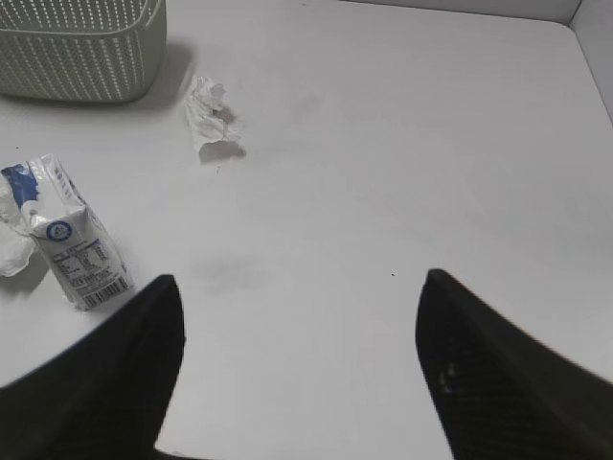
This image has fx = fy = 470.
Depth reading at the spot at pixel 558,258? Reply in plain English.
The estimated depth of the spot at pixel 558,258 from the camera is 40.6 centimeters.
Is the spot at pixel 571,130 nearer the camera than the spot at pixel 382,242 is? Yes or no?
No
I'm checking: the spot at pixel 225,125 further than 70 centimeters from the camera? Yes or no?
No
